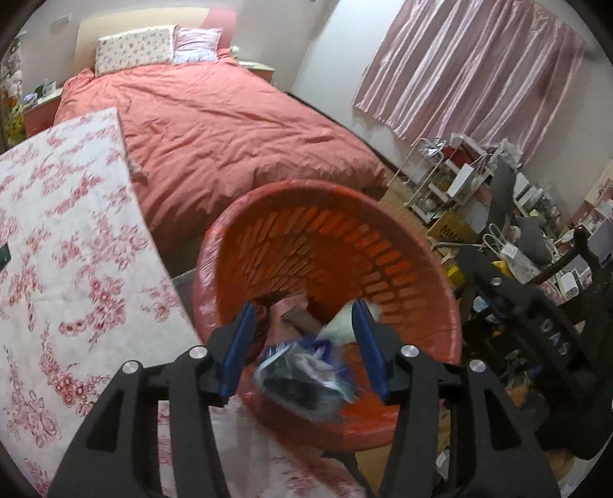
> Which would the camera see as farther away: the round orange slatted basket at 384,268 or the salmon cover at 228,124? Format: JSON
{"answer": "salmon cover"}
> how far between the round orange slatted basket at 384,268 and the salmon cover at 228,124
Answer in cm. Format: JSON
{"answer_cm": 82.2}
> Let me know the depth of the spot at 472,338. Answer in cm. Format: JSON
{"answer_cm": 69.6}
